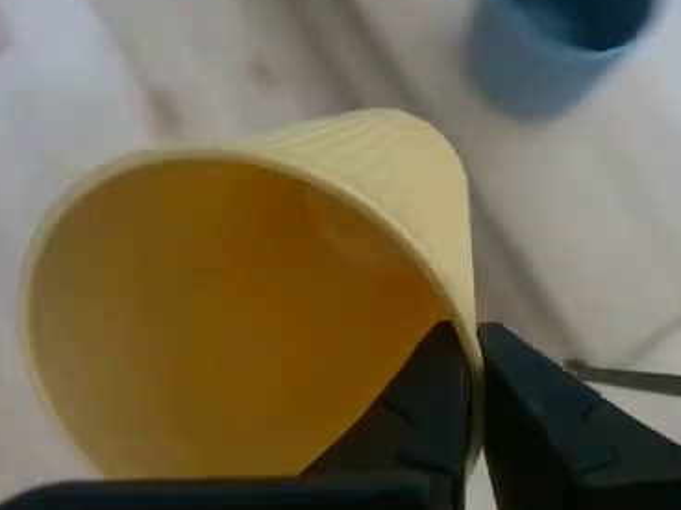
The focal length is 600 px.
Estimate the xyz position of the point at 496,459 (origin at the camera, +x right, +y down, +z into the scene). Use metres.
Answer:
(0.024, 0.031, 0.091)

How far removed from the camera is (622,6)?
30.1 centimetres

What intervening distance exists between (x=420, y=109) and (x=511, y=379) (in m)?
0.34

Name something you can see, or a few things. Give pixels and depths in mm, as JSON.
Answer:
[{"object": "mug", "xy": [559, 6], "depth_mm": 341}]

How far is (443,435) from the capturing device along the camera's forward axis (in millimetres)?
65

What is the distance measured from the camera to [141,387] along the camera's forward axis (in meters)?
0.13

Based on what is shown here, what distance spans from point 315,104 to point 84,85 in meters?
0.15

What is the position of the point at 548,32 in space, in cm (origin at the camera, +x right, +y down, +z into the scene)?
(12.6, -13.6, 35.0)

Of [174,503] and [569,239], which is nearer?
[174,503]

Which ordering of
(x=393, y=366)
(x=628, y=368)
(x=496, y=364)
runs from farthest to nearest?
1. (x=628, y=368)
2. (x=393, y=366)
3. (x=496, y=364)

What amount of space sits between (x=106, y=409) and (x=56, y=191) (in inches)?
12.25

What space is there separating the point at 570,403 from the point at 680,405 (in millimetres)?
357

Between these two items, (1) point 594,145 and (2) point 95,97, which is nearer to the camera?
(1) point 594,145

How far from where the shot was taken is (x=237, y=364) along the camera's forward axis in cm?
14.9

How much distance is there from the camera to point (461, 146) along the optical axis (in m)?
0.35

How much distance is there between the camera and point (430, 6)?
365mm

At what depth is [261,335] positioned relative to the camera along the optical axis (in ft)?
0.52

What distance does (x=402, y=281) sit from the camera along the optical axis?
0.18 meters
